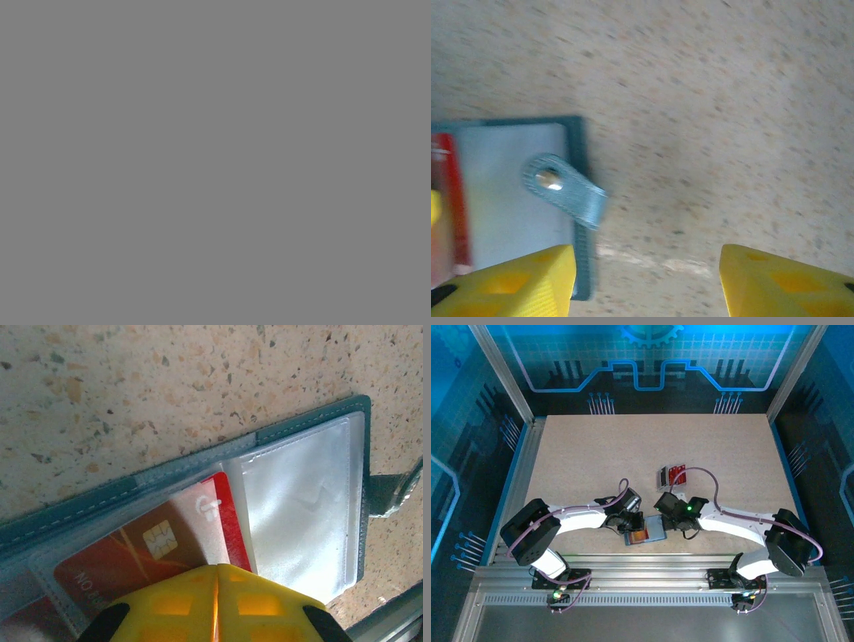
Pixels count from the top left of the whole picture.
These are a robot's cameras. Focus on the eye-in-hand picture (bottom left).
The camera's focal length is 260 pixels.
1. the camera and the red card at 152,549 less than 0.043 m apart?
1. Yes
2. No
2
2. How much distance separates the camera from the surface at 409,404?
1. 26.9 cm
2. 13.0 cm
2
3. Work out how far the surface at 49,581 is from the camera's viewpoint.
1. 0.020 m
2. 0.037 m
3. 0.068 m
3
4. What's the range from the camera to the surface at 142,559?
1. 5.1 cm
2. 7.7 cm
2
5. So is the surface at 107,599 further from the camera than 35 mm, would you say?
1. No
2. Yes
2
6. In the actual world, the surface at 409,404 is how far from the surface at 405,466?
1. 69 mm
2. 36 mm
2
